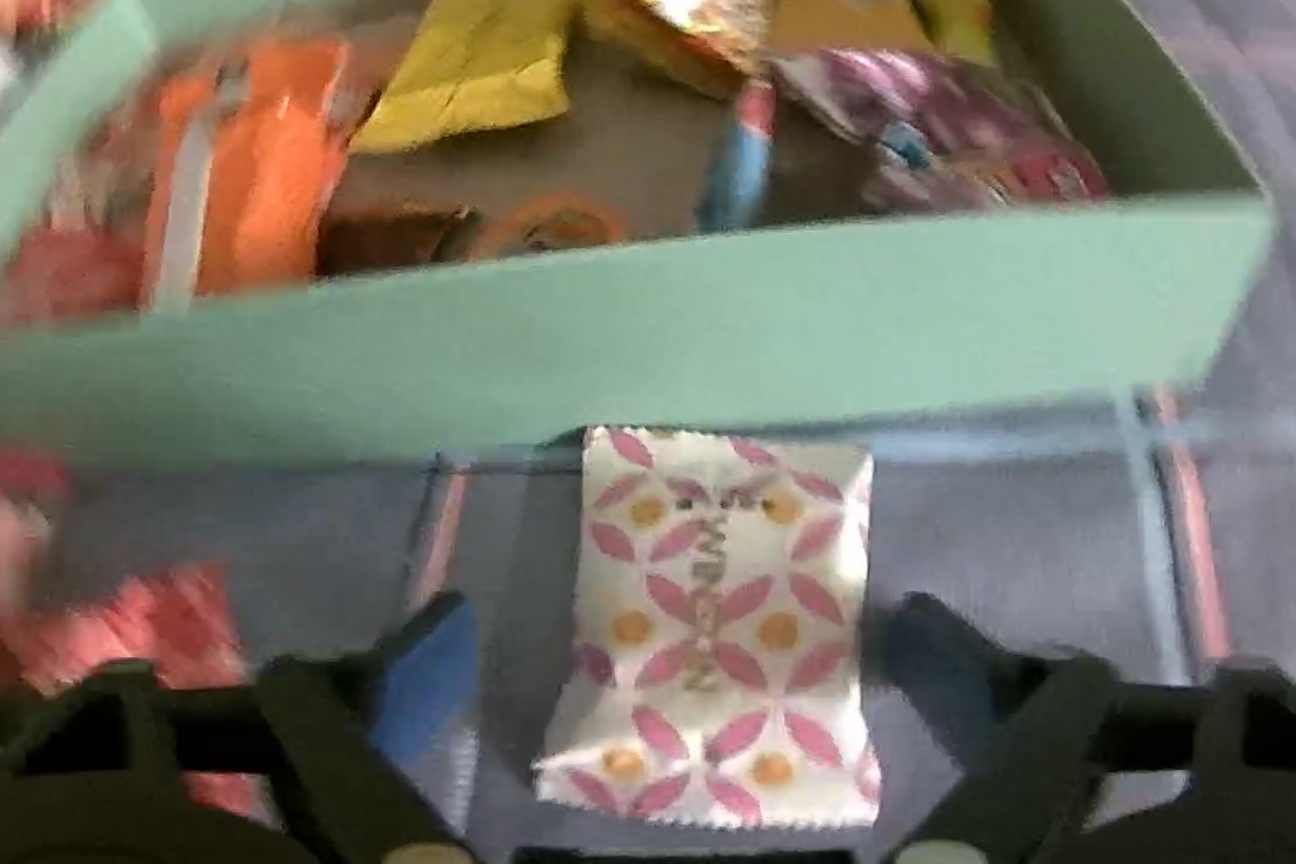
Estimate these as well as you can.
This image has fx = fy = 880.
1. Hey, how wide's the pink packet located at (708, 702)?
0.054 meters.
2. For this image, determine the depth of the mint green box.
0.167 meters.
